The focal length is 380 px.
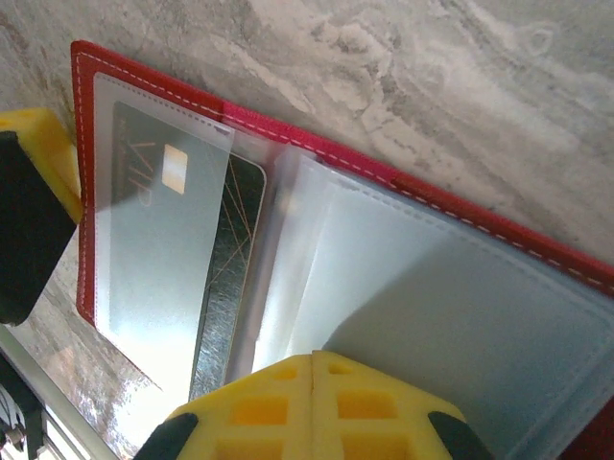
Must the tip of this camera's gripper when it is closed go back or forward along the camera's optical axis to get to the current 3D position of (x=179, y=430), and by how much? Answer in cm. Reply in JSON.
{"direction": "back", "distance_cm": 3.4}

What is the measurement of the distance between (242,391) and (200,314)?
4.8 centimetres

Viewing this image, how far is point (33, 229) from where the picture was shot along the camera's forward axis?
0.112 meters

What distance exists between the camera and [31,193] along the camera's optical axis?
0.358 feet

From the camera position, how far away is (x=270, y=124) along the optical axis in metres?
0.084

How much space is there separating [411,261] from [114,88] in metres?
0.096

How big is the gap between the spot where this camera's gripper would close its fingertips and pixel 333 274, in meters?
0.027

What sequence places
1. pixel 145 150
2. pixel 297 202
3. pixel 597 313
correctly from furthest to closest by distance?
pixel 145 150
pixel 297 202
pixel 597 313

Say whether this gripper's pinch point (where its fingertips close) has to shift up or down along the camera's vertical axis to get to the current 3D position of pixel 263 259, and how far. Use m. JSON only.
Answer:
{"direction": "up", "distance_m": 0.028}

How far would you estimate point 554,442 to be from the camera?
0.069 metres

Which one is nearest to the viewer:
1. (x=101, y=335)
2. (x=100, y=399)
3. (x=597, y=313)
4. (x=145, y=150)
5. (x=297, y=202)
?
(x=597, y=313)

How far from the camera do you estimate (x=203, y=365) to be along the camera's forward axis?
0.400 ft

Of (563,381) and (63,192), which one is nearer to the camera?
(563,381)

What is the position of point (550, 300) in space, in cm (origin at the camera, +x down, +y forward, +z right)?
(1.2, 6.4, 4.1)

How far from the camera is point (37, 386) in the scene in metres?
0.248

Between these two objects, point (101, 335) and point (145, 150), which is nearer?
point (145, 150)

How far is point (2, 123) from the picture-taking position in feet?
0.365

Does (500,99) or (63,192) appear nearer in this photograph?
(500,99)

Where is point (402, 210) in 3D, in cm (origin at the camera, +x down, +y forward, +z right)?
(-0.4, 7.3, 1.8)

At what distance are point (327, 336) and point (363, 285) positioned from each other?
1.8 centimetres

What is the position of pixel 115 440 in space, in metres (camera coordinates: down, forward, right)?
(0.112, 0.197, -0.102)

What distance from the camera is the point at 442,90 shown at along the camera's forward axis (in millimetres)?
67

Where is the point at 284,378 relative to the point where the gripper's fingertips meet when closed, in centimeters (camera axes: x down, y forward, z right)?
(-0.4, -1.5, -0.6)

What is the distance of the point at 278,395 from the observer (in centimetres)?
7.1

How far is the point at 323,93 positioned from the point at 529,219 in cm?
4.7

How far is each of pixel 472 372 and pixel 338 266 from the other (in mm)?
34

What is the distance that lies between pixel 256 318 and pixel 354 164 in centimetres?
5.2
